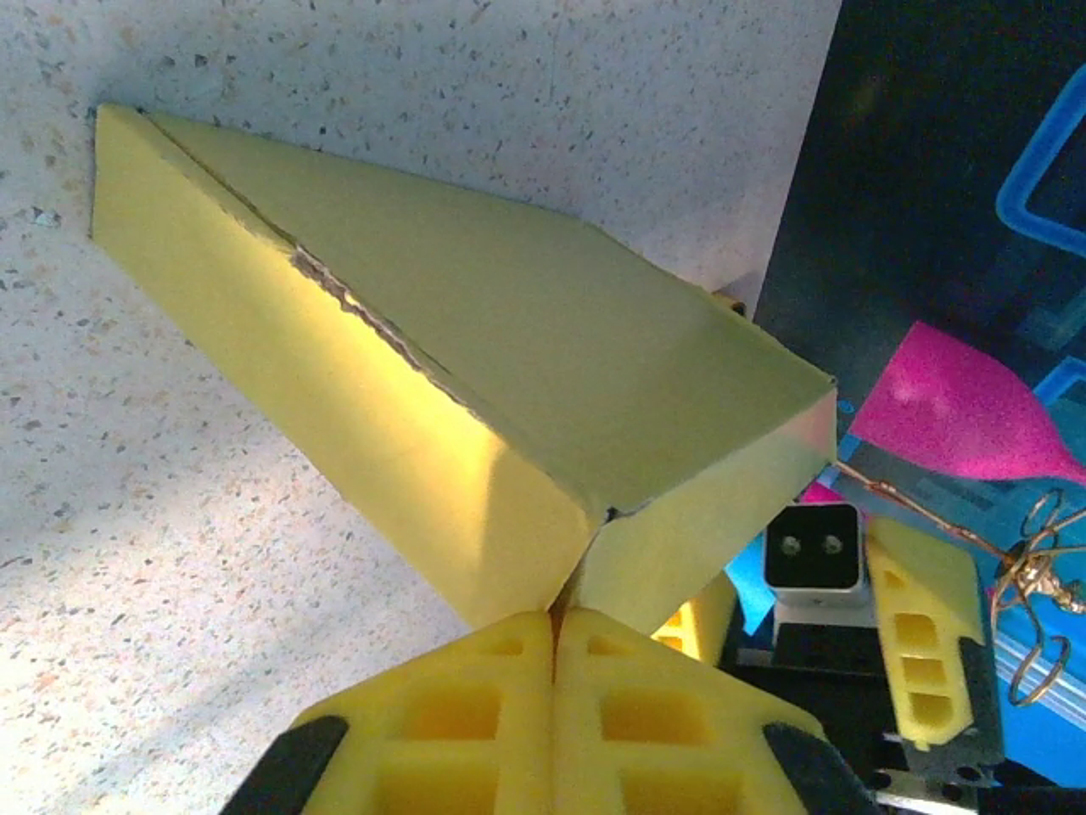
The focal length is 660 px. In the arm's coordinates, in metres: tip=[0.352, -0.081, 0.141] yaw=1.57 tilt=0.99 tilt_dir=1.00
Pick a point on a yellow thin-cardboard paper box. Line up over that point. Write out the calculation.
Yellow thin-cardboard paper box: at (537, 408)
Where the gripper would land: (458, 575)
Error right in the picture ≈ 0.026 m
Error up in the picture ≈ 0.010 m
Picture right, in the arm's axes = (cos(yaw), sin(yaw)) = (cos(1.57), sin(1.57)) = (0.001, 1.000)
Picture up, in the arm's axes = (-sin(yaw), cos(yaw)) = (-1.000, 0.001)
Move = error right · picture right + error up · picture up = 0.026 · (0.001, 1.000) + 0.010 · (-1.000, 0.001) = (-0.010, 0.026) m
Goal = tip + move = (0.352, -0.081) + (-0.010, 0.026) = (0.342, -0.055) m
Distance to move = √((-0.010)² + 0.026²) = 0.028 m
Lined up to begin with (within 0.02 m)? 0.028 ≥ 0.02, so no
